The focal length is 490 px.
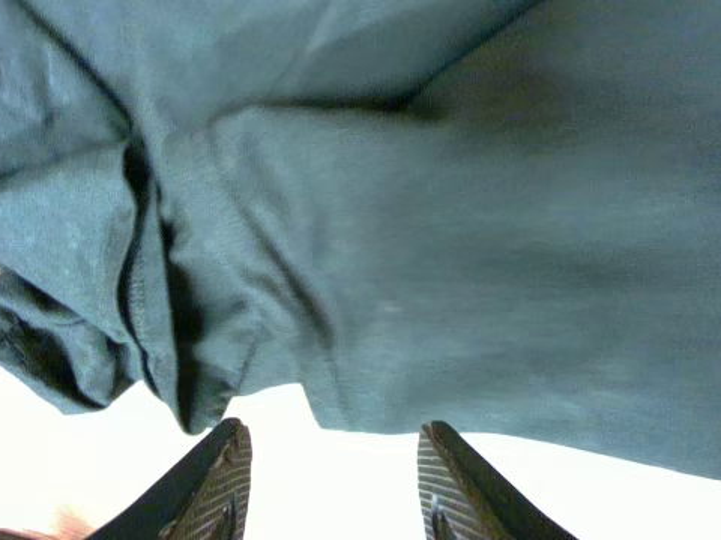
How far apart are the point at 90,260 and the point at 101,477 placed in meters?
0.27

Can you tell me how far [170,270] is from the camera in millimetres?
208

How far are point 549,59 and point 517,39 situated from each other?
1.1 cm

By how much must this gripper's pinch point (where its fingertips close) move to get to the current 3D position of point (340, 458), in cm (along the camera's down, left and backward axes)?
(8.0, 0.7, -20.1)

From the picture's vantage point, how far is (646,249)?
168mm

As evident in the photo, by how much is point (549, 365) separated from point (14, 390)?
0.39 m

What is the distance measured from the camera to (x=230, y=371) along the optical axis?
23.0 cm

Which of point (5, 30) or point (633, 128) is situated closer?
point (633, 128)

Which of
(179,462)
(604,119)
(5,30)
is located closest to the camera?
(179,462)

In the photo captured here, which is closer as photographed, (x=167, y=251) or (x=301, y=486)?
(x=167, y=251)

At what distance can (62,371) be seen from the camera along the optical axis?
9.88 inches

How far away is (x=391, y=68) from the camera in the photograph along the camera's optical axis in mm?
162

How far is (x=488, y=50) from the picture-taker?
0.15 m

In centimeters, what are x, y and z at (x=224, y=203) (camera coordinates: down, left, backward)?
(-2.5, 5.0, -17.7)

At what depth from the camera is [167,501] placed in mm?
60

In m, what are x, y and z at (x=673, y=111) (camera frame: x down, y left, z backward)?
(-0.049, -0.095, -0.153)

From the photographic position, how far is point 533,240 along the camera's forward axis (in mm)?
167

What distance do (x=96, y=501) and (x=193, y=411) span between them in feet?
0.89

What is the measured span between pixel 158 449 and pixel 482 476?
33.6 centimetres

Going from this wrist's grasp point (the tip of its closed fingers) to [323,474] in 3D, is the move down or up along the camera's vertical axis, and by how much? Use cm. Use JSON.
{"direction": "down", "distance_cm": 9.6}

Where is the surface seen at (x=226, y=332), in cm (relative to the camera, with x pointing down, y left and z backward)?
(2.8, 6.1, -21.7)

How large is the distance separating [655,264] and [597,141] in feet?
0.17

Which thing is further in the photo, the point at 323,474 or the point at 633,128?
the point at 323,474

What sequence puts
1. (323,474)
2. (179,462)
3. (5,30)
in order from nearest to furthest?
1. (179,462)
2. (5,30)
3. (323,474)

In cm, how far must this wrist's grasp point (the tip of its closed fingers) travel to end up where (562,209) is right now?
11.0

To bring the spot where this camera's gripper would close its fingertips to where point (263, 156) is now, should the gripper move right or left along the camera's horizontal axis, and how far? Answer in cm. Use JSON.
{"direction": "left", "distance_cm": 2.8}

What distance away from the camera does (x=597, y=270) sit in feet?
0.56
